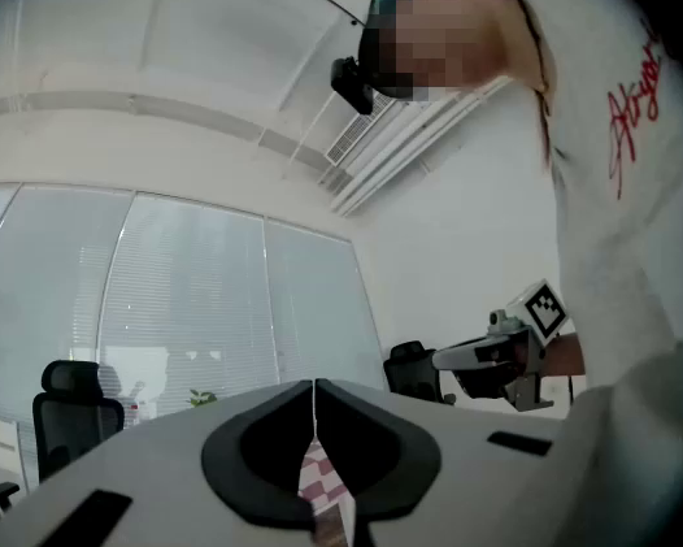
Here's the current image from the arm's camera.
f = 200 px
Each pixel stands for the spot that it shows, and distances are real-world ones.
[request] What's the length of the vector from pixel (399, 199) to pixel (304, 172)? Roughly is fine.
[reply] 4 feet
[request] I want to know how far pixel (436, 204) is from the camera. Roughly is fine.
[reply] 6 feet
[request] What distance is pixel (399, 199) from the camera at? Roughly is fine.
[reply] 7 feet
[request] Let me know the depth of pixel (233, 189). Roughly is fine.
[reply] 5 feet
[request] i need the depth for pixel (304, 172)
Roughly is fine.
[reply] 8 feet
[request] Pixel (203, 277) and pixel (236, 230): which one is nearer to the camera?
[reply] Pixel (203, 277)
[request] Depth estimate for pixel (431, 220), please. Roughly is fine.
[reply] 6 feet
